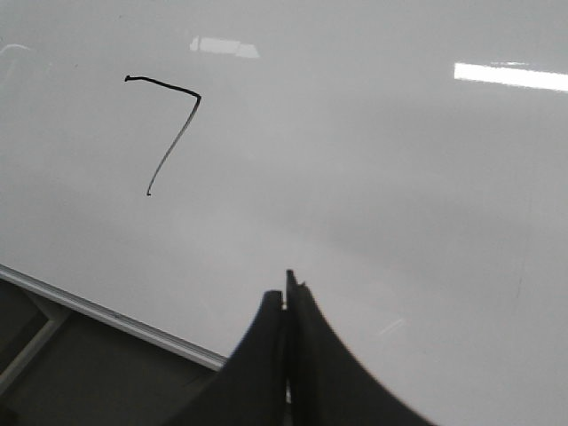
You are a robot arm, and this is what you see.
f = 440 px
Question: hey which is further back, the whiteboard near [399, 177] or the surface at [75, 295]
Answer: surface at [75, 295]

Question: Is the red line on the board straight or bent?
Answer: It's bent, but the line is black, not red.

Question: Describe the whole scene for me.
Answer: A glossy white board fills most of the view, with a thin black bent line drawn near the upper left and bright light reflections along the top. A dark, pointed, blurry shape sticks up from the bottom of the frame. Past the board's metallic edge at the lower left, there's a dark area with a light-coloured bar.

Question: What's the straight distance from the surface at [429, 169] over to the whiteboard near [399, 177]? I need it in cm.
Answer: 2.2

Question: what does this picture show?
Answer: A shiny white board with a bent black line drawn on it and a dark pointed shape in front at the bottom.

